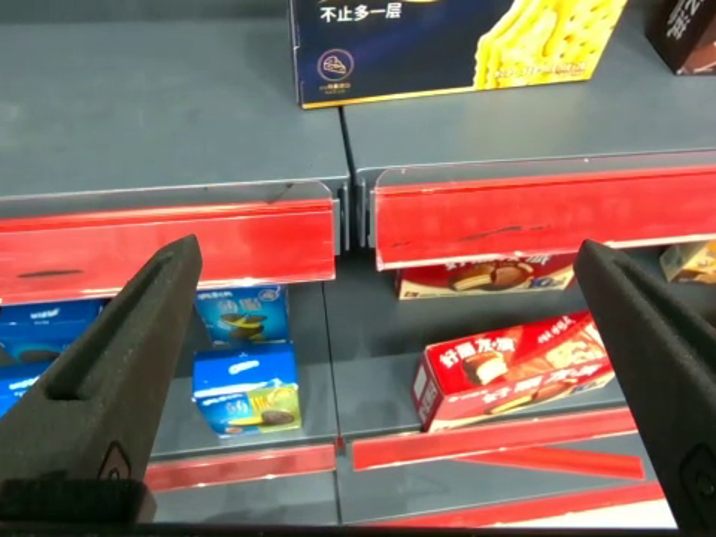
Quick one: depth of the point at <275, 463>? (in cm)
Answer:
Roughly 53.7 centimetres from the viewpoint.
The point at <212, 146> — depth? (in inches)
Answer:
I'd say 8.7 inches.
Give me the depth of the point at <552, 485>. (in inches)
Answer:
22.9 inches.
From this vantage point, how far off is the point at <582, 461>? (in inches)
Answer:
About 23.5 inches from the camera.
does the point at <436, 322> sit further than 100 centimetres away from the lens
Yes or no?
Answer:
No
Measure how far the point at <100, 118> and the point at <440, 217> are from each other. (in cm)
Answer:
That's roughly 16.6 centimetres.
